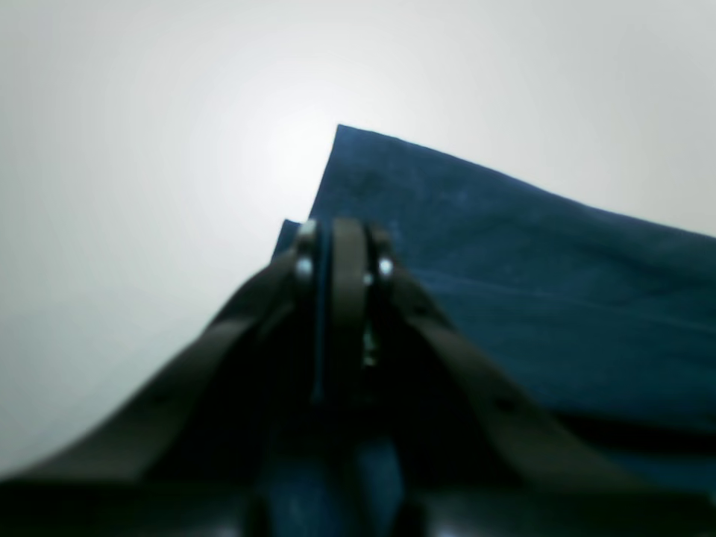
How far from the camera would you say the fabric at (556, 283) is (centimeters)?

Approx. 17.9 centimeters

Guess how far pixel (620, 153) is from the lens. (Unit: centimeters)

Approx. 19.3 centimeters

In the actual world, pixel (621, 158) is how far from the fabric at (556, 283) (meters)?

Approx. 0.068 meters

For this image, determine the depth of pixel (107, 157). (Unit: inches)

Approx. 6.4 inches

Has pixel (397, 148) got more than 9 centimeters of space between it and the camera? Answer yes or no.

Yes

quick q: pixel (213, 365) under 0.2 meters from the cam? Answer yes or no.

Yes

